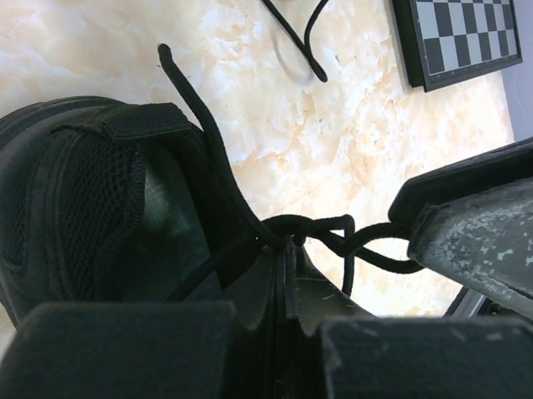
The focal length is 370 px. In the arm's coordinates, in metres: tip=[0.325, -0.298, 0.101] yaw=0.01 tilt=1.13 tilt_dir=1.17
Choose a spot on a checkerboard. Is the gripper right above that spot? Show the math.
Checkerboard: pixel (457, 28)
Where the gripper would land: (283, 244)
Error right in the picture ~ 0.307 m
Error up in the picture ~ 0.240 m
Picture right, in the arm's axes = (cos(yaw), sin(yaw)) = (cos(0.01), sin(0.01)) = (1.000, 0.010)
Picture up, in the arm's axes = (-sin(yaw), cos(yaw)) = (-0.010, 1.000)
Move = error right * picture right + error up * picture up = 0.307 * (1.000, 0.010) + 0.240 * (-0.010, 1.000) = (0.305, 0.243) m
Goal = tip + move = (0.325, -0.298) + (0.305, 0.243) = (0.630, -0.055) m
Length of the move = sqrt(0.305**2 + 0.243**2) = 0.390 m
Lined up (within 0.02 m)? 0.390 >= 0.02, so no
